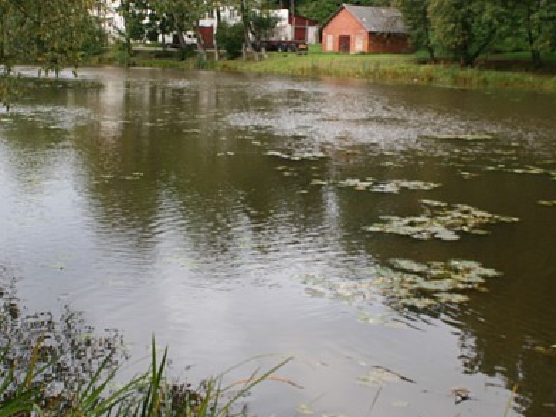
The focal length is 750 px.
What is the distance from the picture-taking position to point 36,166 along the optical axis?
1422cm

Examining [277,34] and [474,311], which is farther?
[277,34]

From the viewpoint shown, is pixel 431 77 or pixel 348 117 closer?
pixel 348 117

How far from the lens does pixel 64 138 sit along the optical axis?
1820 cm

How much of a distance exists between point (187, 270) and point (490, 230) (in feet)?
14.4

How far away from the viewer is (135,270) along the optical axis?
26.9 ft

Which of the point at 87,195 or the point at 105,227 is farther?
the point at 87,195

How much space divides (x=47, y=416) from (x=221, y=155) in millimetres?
12179

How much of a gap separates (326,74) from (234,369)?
147 ft

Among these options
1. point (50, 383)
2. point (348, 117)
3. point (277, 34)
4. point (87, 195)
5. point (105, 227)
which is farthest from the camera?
point (277, 34)

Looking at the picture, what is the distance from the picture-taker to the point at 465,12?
4253cm

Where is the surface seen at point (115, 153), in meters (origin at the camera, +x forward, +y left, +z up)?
(15.97, 3.49, 1.17)

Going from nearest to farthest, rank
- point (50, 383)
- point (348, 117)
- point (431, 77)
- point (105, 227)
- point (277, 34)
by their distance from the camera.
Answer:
point (50, 383), point (105, 227), point (348, 117), point (431, 77), point (277, 34)

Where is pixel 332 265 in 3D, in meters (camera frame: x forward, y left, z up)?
(8.66, -0.61, -0.65)

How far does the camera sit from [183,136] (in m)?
19.0

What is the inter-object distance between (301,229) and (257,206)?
1.43m

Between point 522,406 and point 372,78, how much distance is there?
40834 millimetres

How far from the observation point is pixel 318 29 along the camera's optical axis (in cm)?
7476

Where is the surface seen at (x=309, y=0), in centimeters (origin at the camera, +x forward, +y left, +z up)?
(7873, -334, 2186)

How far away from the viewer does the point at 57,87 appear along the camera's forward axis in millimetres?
35046

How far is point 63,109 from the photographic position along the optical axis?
2512cm

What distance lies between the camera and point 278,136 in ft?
63.8

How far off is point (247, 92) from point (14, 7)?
26543 millimetres
